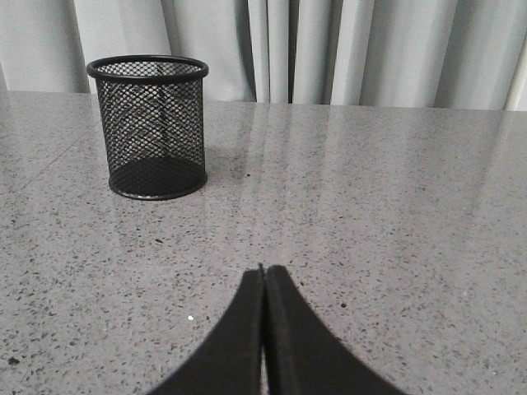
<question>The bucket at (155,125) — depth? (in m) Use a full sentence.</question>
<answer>Relative to the camera, the bucket at (155,125) sits at a depth of 0.291 metres.</answer>
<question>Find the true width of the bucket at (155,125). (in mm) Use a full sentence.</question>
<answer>From the image, the width of the bucket at (155,125) is estimated at 74 millimetres.</answer>
